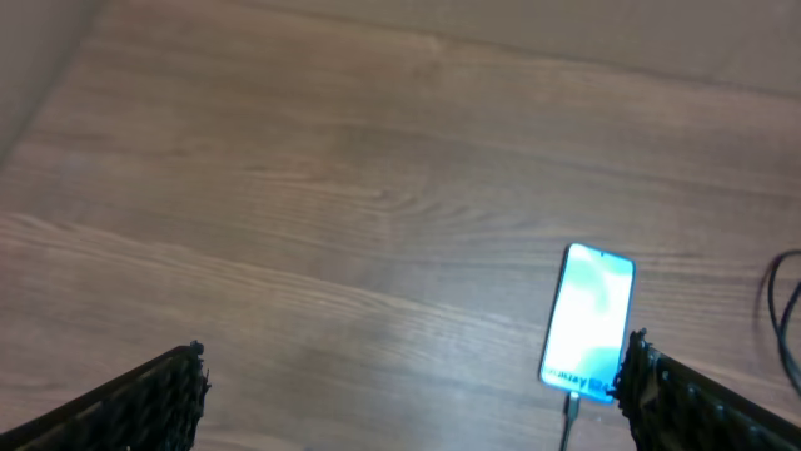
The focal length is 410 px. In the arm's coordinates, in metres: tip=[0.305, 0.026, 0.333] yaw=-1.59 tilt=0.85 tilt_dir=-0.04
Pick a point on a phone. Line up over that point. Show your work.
Phone: pixel (580, 367)
Spot straight below the gripper: (391, 388)
Offset right in the picture ≈ 0.193 m
Offset up in the picture ≈ 0.021 m
Picture right, in the arm's axes = (cos(yaw), sin(yaw)) = (cos(-1.59), sin(-1.59)) = (-0.019, -1.000)
Picture up, in the arm's axes = (-sin(yaw), cos(yaw)) = (1.000, -0.019)
Move = offset right × picture right + offset up × picture up = 0.193 × (-0.019, -1.000) + 0.021 × (1.000, -0.019) = (0.017, -0.193) m
Target = tip + move = (0.305, 0.026) + (0.017, -0.193) = (0.322, -0.167) m
Distance to move = √(0.017² + (-0.193)²) = 0.194 m
Lined up to begin with (within 0.02 m)? 0.194 ≥ 0.02, so no
